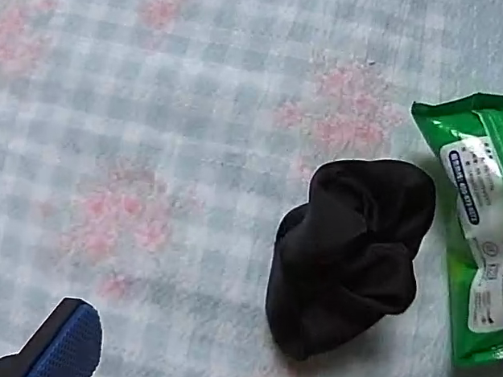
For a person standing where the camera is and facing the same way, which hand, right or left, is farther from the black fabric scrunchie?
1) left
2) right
1
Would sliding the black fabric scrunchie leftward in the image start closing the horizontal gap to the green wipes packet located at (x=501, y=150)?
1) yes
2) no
2
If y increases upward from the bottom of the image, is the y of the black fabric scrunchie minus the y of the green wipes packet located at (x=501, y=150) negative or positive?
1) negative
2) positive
1
